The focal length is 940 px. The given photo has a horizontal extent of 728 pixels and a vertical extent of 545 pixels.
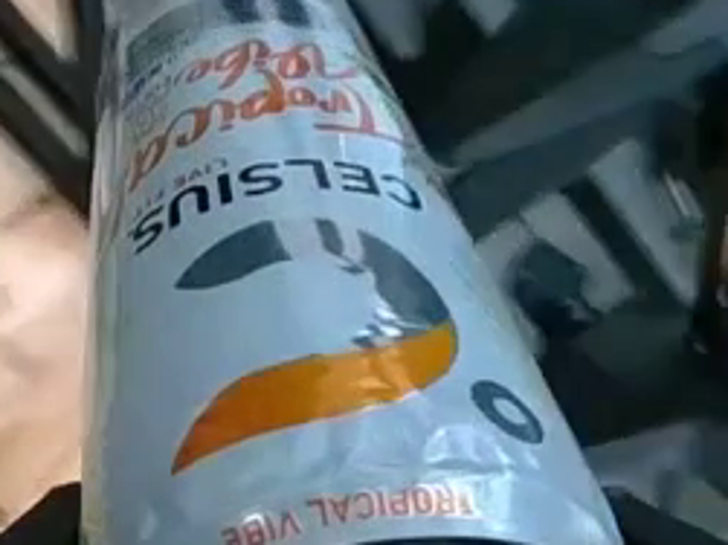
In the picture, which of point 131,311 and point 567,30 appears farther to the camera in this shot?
point 567,30

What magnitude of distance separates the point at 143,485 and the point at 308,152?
0.175ft

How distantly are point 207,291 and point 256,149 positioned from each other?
0.028 meters

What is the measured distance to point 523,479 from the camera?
0.085 metres

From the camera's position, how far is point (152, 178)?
12.6 centimetres

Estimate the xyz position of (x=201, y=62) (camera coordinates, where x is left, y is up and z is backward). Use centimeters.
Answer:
(2.5, 3.2, -14.4)

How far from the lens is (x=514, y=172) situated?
16.9 centimetres

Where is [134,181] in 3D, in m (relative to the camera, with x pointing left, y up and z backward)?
(0.032, 0.012, -0.128)

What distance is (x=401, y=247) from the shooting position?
0.360ft

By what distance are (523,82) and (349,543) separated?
0.380ft

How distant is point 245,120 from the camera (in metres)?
0.130

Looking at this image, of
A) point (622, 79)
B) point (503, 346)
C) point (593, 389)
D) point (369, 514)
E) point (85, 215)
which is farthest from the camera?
point (85, 215)

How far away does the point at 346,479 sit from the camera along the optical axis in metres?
0.080

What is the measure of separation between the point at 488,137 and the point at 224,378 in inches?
3.55

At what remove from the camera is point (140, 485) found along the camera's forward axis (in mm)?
87

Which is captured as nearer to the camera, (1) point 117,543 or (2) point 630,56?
(1) point 117,543

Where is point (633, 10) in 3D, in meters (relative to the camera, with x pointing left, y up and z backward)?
(-0.047, 0.045, -0.174)

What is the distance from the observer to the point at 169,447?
88mm

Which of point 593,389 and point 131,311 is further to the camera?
point 593,389

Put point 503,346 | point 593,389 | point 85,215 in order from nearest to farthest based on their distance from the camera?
point 503,346
point 593,389
point 85,215

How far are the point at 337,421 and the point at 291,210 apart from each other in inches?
1.39

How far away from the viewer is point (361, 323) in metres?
0.096

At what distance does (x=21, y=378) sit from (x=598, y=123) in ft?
1.449
